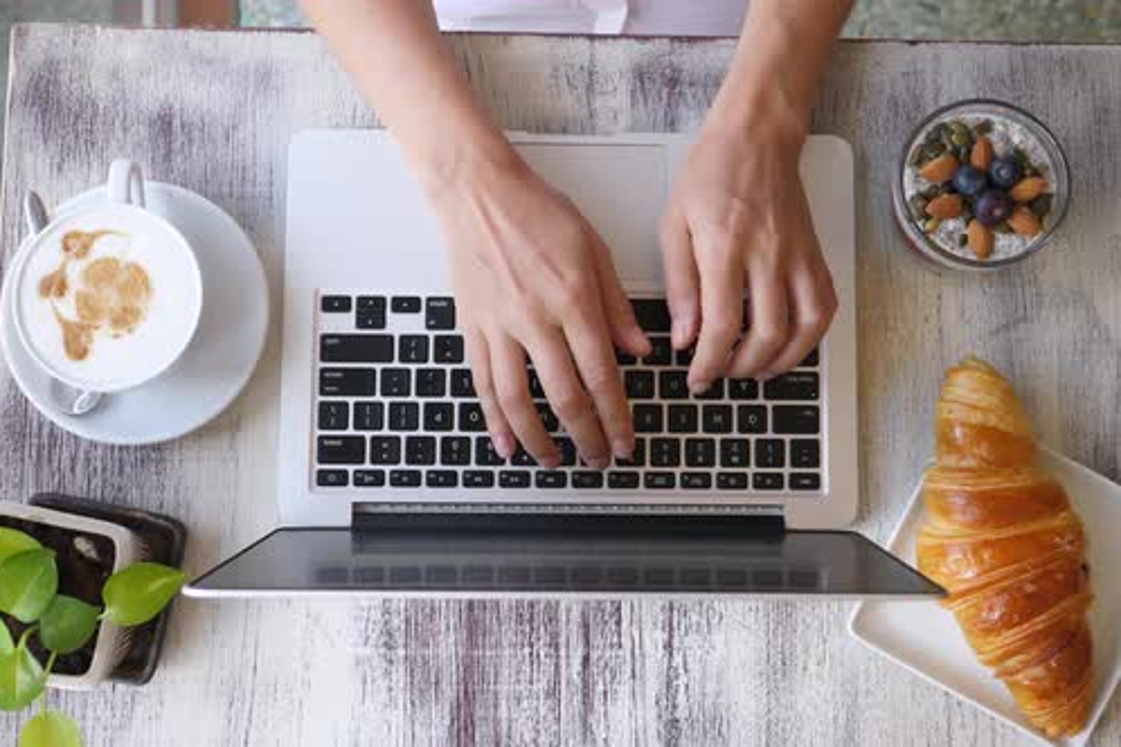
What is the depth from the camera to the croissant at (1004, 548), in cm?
67.7
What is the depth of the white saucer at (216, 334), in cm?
70.4
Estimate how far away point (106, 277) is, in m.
0.64
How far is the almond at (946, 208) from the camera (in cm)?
69.5
